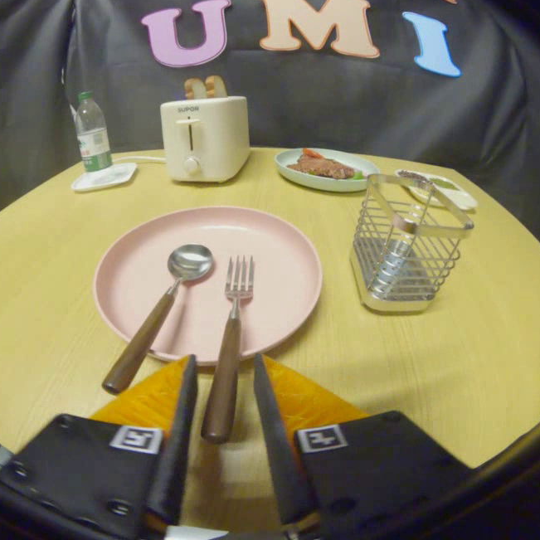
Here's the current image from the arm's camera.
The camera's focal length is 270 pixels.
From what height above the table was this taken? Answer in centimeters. 19.4 centimeters
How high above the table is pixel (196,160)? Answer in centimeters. 5.5 centimeters
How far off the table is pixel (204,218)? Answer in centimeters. 1.8 centimeters
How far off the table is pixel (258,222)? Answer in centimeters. 2.0 centimeters
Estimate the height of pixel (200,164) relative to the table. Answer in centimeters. 4.5 centimeters
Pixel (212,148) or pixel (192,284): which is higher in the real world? pixel (212,148)
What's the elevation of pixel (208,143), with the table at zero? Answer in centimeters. 8.6 centimeters
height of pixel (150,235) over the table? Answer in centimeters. 1.8 centimeters
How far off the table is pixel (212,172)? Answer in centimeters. 2.7 centimeters
